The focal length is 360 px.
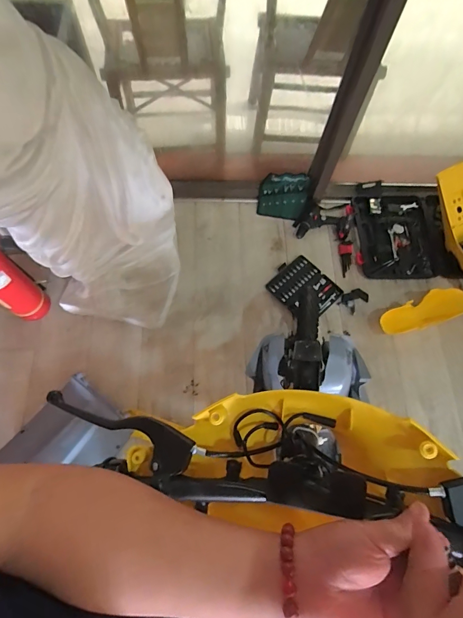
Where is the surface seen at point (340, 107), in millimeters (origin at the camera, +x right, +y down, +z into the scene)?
(366, -678, 1198)

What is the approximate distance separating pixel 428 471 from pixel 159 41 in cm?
138.1

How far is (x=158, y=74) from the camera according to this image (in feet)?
4.32

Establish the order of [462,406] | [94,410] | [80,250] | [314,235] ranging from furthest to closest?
[314,235] → [462,406] → [94,410] → [80,250]

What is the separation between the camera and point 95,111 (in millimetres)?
759

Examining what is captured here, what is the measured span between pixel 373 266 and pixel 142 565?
55.89 inches

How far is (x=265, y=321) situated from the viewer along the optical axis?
1413 mm

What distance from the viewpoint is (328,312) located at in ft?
4.64

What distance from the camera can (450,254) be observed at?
1.43m

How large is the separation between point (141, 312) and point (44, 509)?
3.611 feet

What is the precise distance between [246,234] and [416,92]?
892mm

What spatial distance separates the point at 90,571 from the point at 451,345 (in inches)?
57.41

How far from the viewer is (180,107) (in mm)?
1676

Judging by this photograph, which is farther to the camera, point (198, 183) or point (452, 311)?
point (198, 183)

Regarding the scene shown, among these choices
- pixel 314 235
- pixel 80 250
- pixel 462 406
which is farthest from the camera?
pixel 314 235

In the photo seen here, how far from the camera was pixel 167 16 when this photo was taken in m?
1.06

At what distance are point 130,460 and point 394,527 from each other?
0.842 ft

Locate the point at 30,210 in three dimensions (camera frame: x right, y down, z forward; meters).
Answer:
(-0.413, -0.202, 0.731)

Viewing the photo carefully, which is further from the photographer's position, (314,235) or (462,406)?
(314,235)

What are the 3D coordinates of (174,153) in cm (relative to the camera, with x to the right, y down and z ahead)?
(-25.5, -68.9, 157.8)

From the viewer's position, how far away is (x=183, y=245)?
148.8cm

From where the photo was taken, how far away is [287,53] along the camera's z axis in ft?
4.77

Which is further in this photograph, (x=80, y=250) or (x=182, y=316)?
(x=182, y=316)
